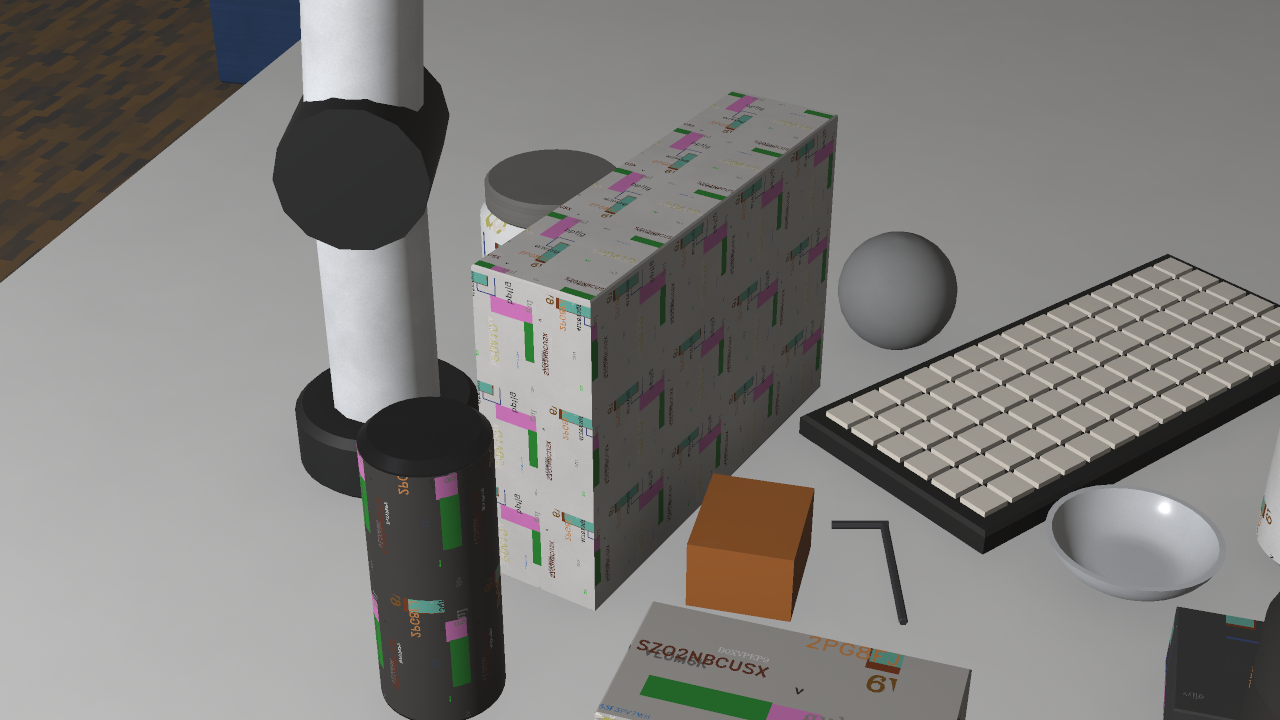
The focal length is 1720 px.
<question>Looking at this photo, is the block at (749, 547) farther from the camera than the ball at (897, 290)? (Y/N)</question>
<answer>N.</answer>
<question>How distant is the point at (776, 710) from the can at (433, 557)? In millimeters, please.</question>
<answer>148</answer>
<question>From where this photo was taken, how far away is the bowl at (1135, 542)? In millimeters, please.</question>
<answer>820</answer>
<question>how far apart the bowl at (1135, 542) and the block at (749, 547)
In millimeters, please.</question>
<answer>195</answer>
<question>What's the depth to the can at (433, 557)? In millimeters, please.</question>
<answer>669</answer>
<question>does the point at (949, 250) sit closer to the lens than the point at (1187, 565) does
(Y/N)</question>
<answer>N.</answer>
<question>What's the camera depth reading for the point at (776, 710)? In millimeters, please.</question>
<answer>615</answer>
<question>How far away does the point at (499, 504) sit from the point where this was shot? In millimeters, please.</question>
<answer>784</answer>
